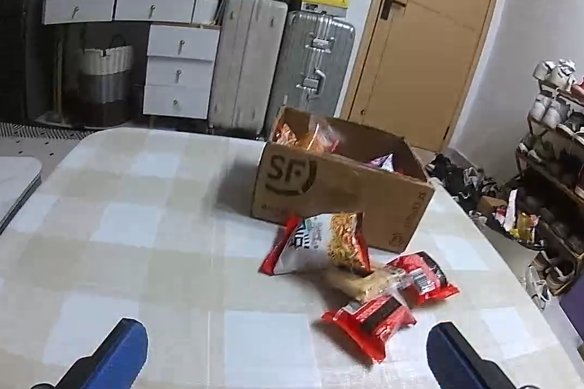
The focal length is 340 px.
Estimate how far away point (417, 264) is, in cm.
39.7
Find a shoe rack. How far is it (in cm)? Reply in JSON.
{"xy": [571, 196], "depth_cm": 135.1}
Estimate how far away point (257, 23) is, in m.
1.550
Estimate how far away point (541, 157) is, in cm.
159.0
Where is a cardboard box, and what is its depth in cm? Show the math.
Location: (301, 182)
Endpoints: (261, 159), (430, 201)
Span in pixels = √((430 - 261)² + (201 - 159)²) = 174 px
Real span ≈ 23.0 cm
Depth = focal length × real span / span in pixels = 340 × 23.0 / 174 = 44.9 cm
